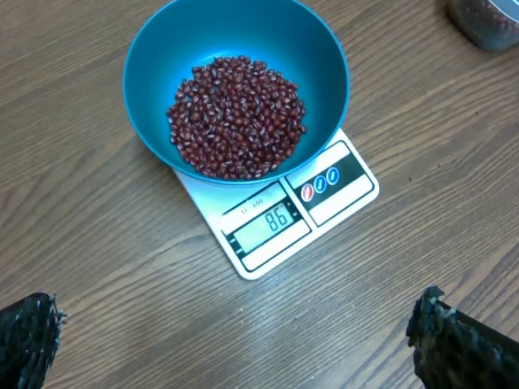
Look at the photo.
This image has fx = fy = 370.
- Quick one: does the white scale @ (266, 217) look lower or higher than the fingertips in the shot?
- In the shot, the white scale @ (266, 217) appears higher than the fingertips.
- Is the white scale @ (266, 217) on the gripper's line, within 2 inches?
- No.
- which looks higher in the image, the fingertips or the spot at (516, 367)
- In the image, the fingertips appear higher than the spot at (516, 367).
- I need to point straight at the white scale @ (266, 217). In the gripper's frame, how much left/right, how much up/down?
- You'd move 2.5 centimeters right and 10.0 centimeters down.
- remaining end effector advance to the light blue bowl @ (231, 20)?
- About 28.3 centimeters along the axis.
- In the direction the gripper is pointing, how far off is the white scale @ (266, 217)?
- Around 21.3 centimeters forward.
